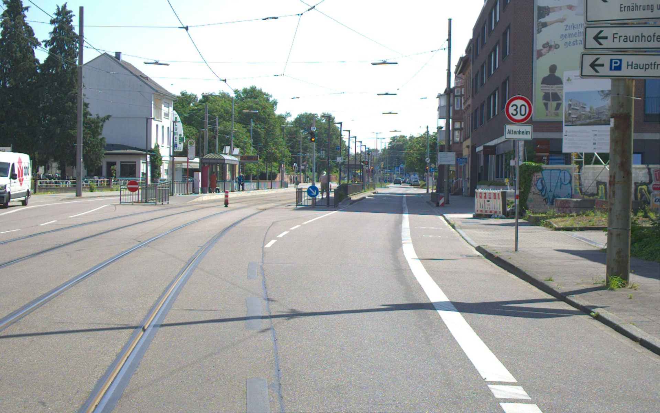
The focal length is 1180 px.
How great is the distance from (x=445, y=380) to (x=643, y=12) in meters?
8.81

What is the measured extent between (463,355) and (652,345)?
7.11 feet

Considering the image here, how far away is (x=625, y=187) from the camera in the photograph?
41696mm

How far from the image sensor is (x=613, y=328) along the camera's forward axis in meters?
12.8

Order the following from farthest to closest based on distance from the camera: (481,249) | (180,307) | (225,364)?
(481,249) → (180,307) → (225,364)

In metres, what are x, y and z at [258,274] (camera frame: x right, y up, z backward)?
(-1.07, -1.11, -18.20)

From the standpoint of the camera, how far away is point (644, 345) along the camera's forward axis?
1153 centimetres

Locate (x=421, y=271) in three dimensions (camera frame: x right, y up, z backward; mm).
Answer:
(1622, -1174, -20324)

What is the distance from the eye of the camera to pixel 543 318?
44.4 ft

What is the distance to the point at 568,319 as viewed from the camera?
1356 cm

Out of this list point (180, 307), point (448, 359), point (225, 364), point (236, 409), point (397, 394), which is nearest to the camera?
point (236, 409)

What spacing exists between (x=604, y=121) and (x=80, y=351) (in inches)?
1381

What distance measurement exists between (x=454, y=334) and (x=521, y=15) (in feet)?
179

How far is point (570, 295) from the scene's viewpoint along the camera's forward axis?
15.9m

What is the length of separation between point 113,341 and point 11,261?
10057mm

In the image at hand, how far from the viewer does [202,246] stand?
82.8 ft

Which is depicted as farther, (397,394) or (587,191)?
(587,191)

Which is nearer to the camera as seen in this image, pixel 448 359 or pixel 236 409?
pixel 236 409

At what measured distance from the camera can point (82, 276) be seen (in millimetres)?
17170

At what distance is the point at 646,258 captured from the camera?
23.2 m

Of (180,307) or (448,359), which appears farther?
(180,307)

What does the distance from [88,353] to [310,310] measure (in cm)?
402

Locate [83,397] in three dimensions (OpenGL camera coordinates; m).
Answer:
(-1.68, -1.33, -8.09)
